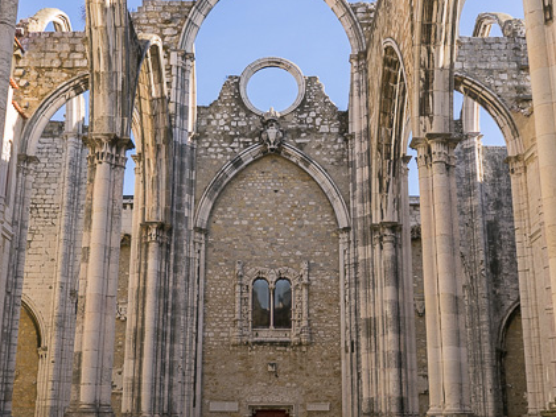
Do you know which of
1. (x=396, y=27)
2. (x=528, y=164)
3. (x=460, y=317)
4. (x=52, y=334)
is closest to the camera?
(x=460, y=317)

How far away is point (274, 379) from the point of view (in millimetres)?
21353

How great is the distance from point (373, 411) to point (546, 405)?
384cm

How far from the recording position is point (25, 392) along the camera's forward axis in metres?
21.9

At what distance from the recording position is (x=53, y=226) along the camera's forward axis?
2273 centimetres

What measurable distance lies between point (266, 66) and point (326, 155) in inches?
146

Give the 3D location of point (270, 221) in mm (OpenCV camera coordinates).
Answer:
(-252, 401, 22668)

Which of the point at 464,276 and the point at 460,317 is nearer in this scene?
the point at 460,317

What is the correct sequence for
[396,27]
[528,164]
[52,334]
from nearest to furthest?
[396,27] < [528,164] < [52,334]

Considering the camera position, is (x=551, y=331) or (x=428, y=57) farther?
(x=551, y=331)

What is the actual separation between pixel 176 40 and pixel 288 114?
5.00 m

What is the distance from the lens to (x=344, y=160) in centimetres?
2287

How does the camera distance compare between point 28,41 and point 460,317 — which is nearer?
point 460,317

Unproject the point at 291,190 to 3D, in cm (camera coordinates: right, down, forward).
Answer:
(42, -57, 2289)

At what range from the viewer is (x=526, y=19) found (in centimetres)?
713

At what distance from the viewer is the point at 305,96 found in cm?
2333

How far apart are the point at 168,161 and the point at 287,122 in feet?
19.8

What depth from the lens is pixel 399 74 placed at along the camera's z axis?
52.5 feet

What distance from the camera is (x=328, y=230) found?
22.7 meters

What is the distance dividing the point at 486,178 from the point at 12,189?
14.5m

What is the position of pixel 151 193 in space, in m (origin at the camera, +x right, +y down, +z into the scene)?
(-3.17, -0.38, 17.83)

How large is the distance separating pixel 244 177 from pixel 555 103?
16.7 metres

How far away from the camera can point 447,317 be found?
10.9 metres
